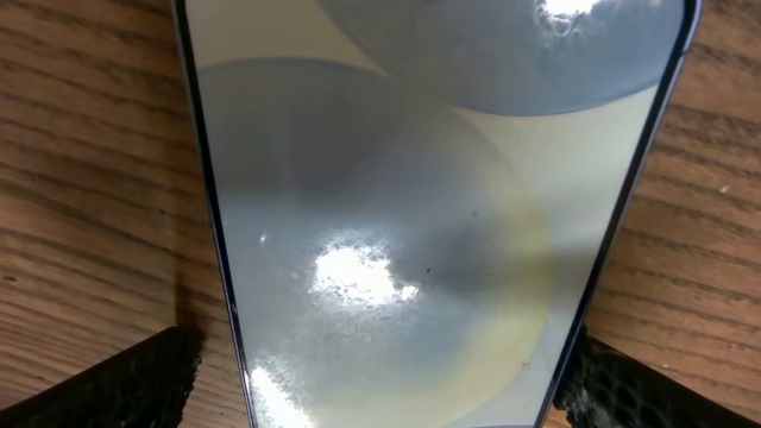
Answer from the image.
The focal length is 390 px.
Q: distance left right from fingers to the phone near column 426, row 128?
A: 9 mm right
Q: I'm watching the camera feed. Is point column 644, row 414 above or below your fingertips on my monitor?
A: below
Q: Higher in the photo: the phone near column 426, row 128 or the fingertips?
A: the phone near column 426, row 128
